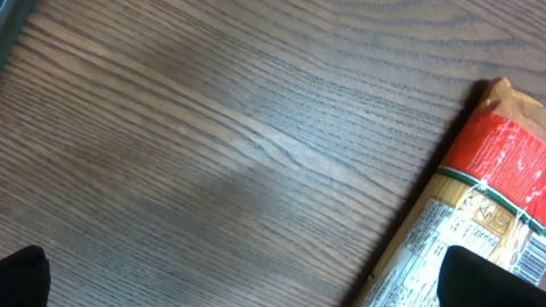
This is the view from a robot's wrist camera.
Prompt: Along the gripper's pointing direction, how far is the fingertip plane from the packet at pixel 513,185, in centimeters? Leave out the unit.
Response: 10.1

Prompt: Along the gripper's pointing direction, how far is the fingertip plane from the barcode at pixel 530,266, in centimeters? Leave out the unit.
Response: 8.3

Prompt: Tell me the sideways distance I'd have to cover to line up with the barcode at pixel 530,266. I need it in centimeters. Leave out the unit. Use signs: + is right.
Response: 16.6

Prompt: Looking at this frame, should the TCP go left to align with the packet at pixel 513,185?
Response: no

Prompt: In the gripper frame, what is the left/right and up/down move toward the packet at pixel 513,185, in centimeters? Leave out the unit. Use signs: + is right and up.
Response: 15.4, -4.3

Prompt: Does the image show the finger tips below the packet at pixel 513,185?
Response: yes

